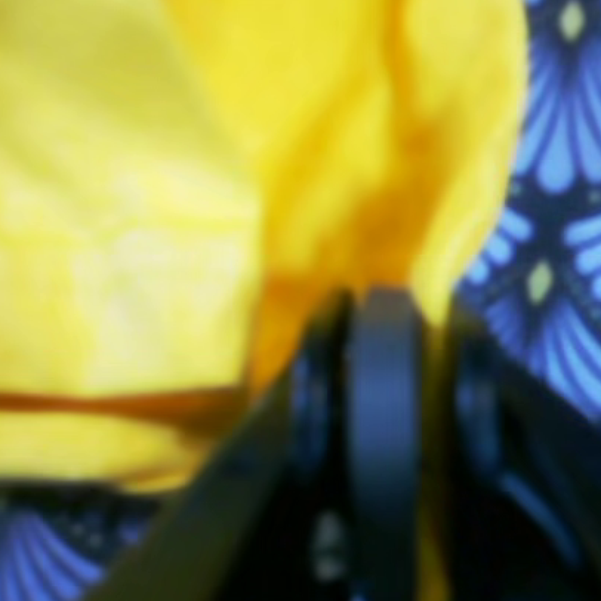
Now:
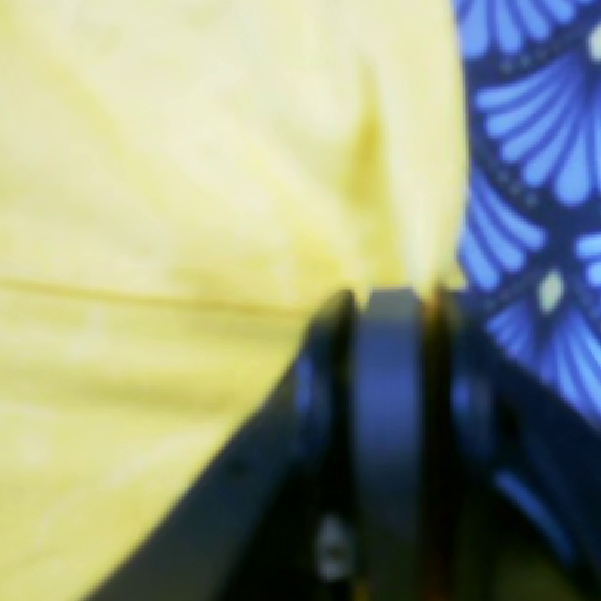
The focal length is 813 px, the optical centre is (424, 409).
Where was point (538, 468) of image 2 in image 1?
on the gripper
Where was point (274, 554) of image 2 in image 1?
on the gripper
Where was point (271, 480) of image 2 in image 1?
on the gripper
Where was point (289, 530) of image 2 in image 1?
on the gripper
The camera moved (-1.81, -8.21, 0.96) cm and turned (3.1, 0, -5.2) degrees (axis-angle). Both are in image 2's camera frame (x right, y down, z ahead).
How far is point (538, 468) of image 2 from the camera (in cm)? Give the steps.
In image 1: it moves with the camera, so can't triangulate
Estimated depth: about 8.2 cm
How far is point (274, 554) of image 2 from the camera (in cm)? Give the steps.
In image 1: it moves with the camera, so can't triangulate
Estimated depth: about 7.9 cm
